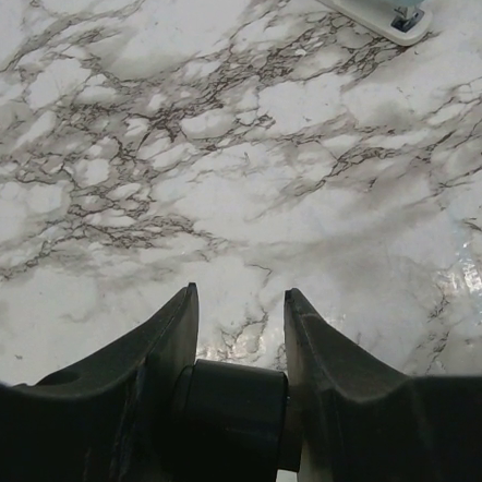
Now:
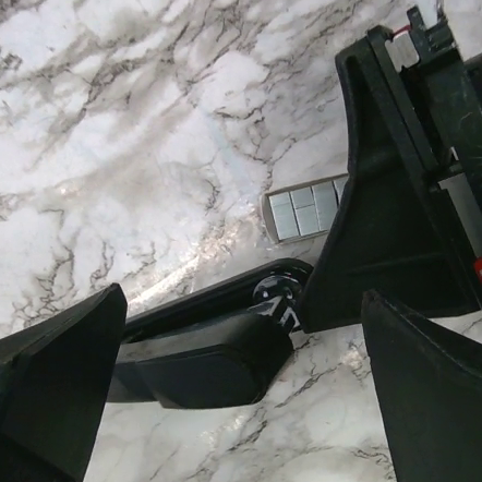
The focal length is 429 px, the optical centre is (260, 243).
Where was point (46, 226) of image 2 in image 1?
[248, 280]
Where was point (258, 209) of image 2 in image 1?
out of view
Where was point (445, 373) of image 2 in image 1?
on the gripper
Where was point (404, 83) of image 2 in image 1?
moved
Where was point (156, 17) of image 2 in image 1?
[421, 118]
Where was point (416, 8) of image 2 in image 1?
moved
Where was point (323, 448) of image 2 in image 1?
out of view
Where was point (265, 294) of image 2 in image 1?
out of view
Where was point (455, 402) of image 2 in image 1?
on the gripper
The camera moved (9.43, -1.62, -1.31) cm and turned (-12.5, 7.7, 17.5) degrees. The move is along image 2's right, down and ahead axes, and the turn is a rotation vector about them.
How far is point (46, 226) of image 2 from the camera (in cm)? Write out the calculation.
Same point in image 1: (248, 280)
Lens distortion: small
Without the rotation = (248, 280) rotated by (12.5, -7.7, -17.5) degrees = (188, 198)
Disparity in x = 188 − 46 = 142 px
Pixels from centre = 188 − 260 = -72 px
Depth = (focal length × move right − pixels from centre × move ahead) / disparity = (429 × 9.43 − (-72) × (-1.31)) / 142 = (4045.47 − 94.32) / 142 = 3951.15 / 142 = 27.8 cm
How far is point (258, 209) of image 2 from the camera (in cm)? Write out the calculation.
Same point in image 1: out of view, so can't triangulate
Depth by eye ≈ 25.6 cm
